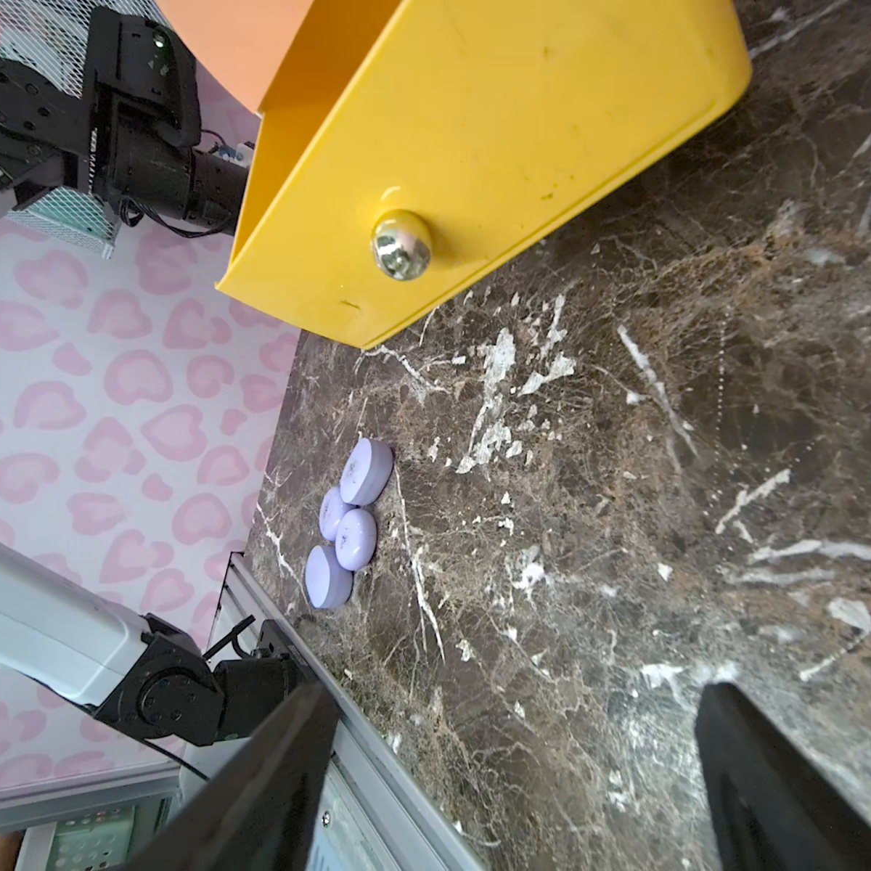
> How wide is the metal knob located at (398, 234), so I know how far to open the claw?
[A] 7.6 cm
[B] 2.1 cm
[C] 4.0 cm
[B]
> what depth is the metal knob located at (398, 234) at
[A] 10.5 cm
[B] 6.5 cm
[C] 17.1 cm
[C]
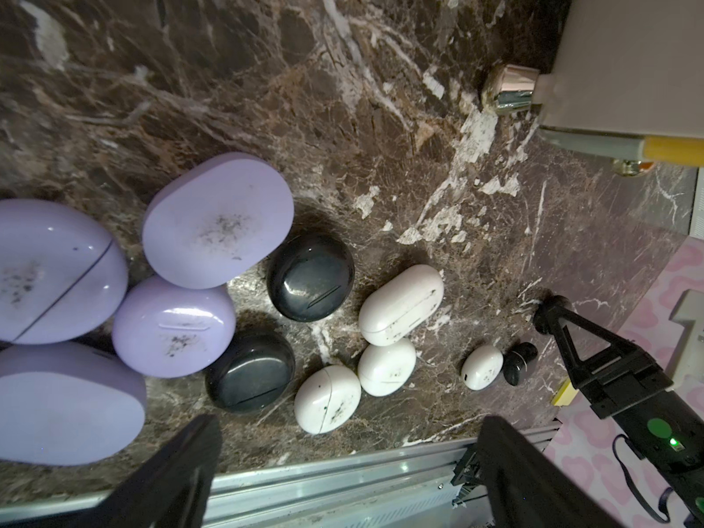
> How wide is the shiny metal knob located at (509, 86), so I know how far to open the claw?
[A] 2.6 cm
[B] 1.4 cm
[A]
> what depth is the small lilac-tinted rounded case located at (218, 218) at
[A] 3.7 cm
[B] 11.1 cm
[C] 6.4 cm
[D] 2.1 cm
[B]
